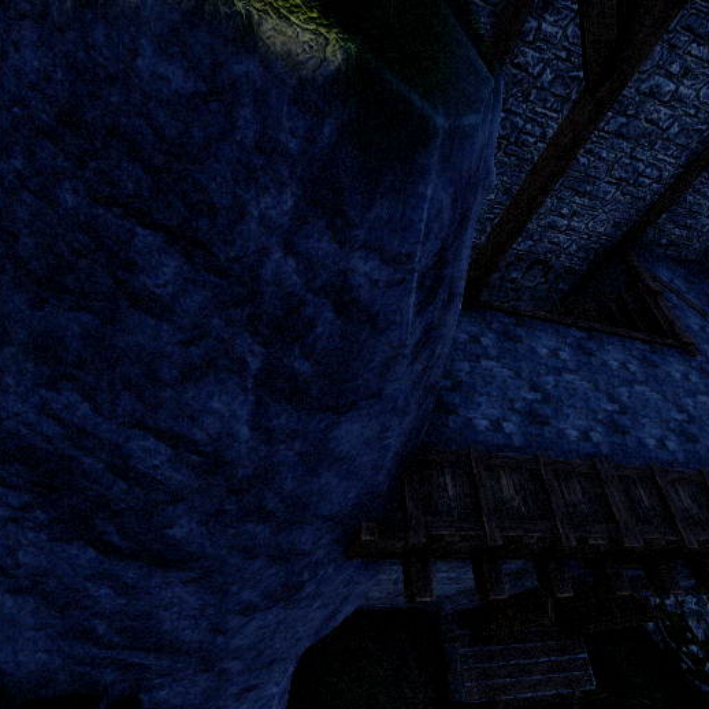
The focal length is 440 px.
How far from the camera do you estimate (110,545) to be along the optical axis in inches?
137

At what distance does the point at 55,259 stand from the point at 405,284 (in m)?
2.05

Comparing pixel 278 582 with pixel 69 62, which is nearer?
pixel 69 62

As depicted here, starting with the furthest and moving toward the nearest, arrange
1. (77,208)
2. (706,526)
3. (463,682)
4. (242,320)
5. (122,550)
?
(463,682) → (706,526) → (122,550) → (242,320) → (77,208)

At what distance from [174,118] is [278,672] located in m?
6.49

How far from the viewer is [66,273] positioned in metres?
2.49

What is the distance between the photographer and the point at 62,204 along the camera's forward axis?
7.49ft

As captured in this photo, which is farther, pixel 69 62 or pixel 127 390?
pixel 127 390

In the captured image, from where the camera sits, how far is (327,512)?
4273mm

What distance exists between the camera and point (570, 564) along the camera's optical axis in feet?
19.7

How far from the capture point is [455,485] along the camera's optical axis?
506 cm

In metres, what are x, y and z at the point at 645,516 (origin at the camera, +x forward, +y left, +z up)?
(5.57, -3.90, -2.18)

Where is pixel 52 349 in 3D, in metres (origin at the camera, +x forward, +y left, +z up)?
(2.68, 1.75, 0.02)

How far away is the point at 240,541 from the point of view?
3.81 meters

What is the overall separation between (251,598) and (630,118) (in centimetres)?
1000

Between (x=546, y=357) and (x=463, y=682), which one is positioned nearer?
(x=546, y=357)

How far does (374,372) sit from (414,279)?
82 cm

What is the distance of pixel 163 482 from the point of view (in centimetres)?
325

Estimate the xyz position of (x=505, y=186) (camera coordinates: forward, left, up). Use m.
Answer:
(9.13, -3.23, 3.54)

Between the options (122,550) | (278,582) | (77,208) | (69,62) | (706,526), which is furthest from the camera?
(706,526)

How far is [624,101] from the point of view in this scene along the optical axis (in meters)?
7.80

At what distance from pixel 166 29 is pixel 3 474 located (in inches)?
112

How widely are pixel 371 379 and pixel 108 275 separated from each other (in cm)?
190
